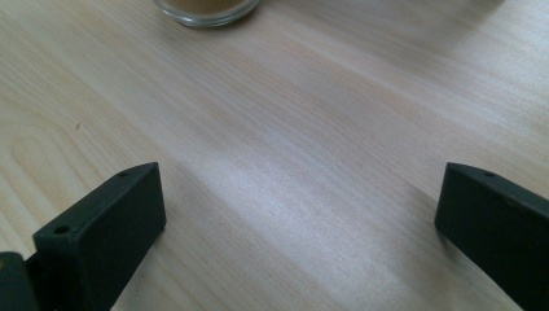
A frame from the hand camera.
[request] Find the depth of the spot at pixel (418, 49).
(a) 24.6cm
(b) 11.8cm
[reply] b
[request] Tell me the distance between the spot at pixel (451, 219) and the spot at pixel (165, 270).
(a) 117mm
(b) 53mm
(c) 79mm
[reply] c
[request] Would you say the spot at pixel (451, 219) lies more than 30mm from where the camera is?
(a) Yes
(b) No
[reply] a
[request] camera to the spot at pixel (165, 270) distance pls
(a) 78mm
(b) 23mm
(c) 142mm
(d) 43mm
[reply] a
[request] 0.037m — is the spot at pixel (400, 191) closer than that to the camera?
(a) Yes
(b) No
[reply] b
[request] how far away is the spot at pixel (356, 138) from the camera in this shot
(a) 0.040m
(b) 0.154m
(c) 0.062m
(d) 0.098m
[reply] d
